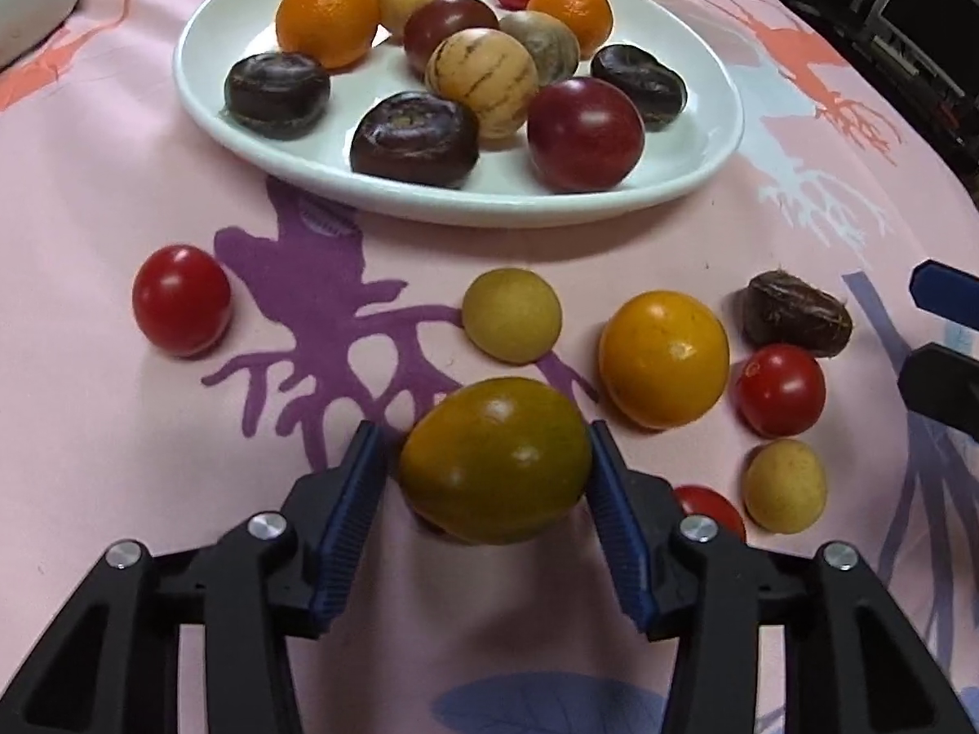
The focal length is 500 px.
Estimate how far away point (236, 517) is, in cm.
10.7
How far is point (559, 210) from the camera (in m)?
0.130
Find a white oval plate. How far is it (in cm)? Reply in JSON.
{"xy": [707, 170], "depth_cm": 15.0}
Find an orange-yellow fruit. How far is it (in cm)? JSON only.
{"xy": [664, 358], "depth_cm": 11.8}
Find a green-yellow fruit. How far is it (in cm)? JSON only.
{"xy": [495, 460], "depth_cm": 9.7}
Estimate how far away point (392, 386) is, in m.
0.133
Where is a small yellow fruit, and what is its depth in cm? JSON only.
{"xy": [511, 313], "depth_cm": 12.8}
